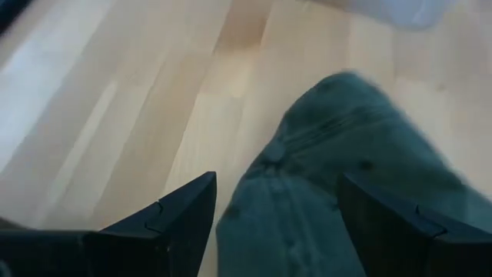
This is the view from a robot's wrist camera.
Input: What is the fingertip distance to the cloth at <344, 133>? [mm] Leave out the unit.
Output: 106
